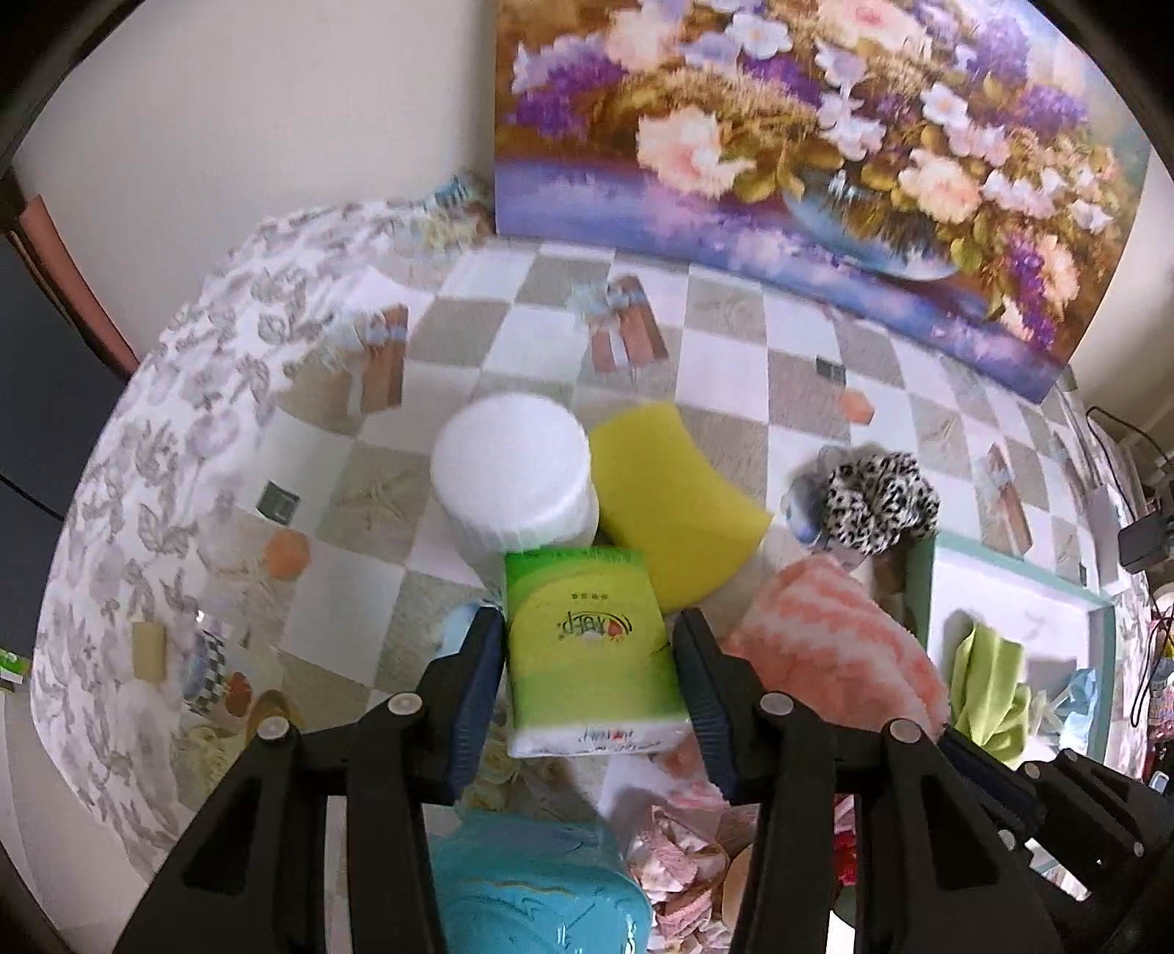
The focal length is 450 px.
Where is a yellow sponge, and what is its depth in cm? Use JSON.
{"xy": [666, 505], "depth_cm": 20.8}
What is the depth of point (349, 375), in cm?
26.3
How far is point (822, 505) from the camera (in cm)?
24.0
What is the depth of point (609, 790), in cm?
18.2
